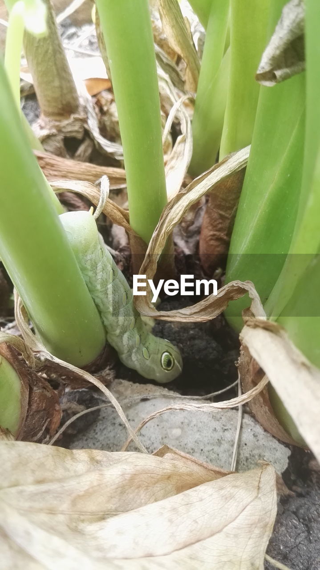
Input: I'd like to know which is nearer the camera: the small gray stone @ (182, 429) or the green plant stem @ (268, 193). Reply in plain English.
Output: Out of the small gray stone @ (182, 429) and the green plant stem @ (268, 193), closest to the camera is the green plant stem.
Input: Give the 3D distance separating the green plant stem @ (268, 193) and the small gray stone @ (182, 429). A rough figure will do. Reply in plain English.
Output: The distance of the green plant stem @ (268, 193) from the small gray stone @ (182, 429) is about 93 millimeters.
